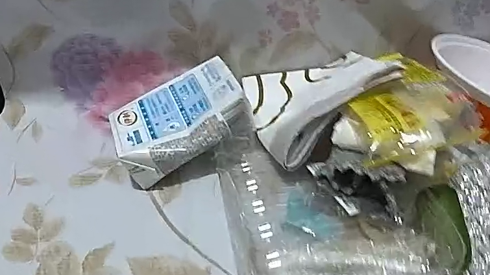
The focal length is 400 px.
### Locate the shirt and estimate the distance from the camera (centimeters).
no shirt visible

